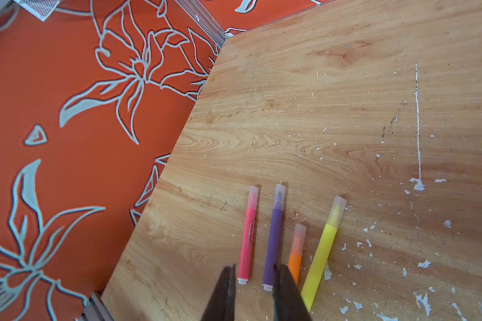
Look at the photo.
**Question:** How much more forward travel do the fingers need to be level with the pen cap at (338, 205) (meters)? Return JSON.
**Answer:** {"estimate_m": 0.192}

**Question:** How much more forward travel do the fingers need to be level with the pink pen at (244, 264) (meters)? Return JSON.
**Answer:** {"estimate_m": 0.187}

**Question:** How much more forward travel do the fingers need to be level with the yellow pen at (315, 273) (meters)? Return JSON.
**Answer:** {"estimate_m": 0.141}

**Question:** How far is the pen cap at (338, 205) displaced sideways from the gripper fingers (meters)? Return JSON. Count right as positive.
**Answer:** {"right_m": 0.103}

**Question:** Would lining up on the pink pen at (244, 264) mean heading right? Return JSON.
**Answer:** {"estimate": false}

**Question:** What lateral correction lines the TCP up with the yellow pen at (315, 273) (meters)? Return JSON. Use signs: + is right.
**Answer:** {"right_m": 0.069}

